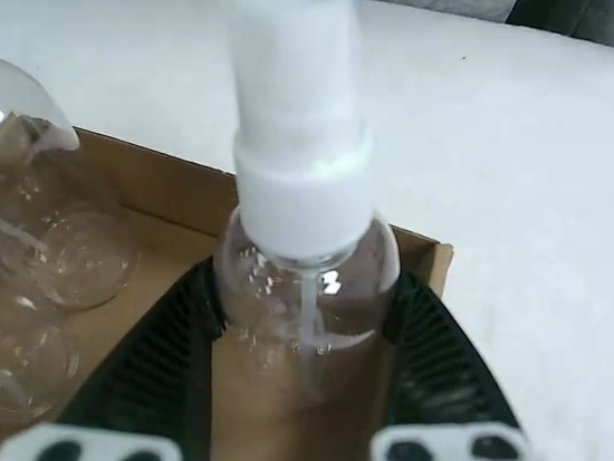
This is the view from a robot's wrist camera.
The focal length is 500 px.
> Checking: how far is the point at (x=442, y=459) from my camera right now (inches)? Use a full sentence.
The camera depth at the point at (x=442, y=459) is 2.9 inches.
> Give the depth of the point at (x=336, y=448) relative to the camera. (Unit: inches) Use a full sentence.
The distance between the lens and the point at (x=336, y=448) is 6.7 inches.
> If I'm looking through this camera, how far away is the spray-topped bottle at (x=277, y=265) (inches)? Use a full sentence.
The spray-topped bottle at (x=277, y=265) sits 4.4 inches from the camera.
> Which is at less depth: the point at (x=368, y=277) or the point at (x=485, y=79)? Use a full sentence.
In this photo, of the point at (x=368, y=277) and the point at (x=485, y=79), the one closer to the camera is the point at (x=368, y=277).
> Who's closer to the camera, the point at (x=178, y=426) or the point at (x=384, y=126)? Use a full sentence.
Of the two, the point at (x=178, y=426) and the point at (x=384, y=126), the one nearest the camera is the point at (x=178, y=426).
